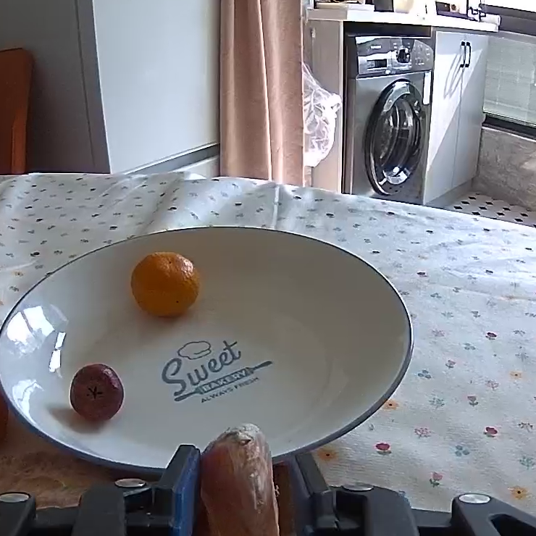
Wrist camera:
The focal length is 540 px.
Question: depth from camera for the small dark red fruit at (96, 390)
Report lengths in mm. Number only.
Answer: 244

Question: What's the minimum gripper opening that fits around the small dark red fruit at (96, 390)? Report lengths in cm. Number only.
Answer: 2.6

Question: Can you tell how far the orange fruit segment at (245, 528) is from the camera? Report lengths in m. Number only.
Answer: 0.118

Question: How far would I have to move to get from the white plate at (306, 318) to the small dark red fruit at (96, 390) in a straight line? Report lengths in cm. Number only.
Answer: 12.8

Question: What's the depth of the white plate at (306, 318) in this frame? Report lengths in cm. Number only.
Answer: 31.0

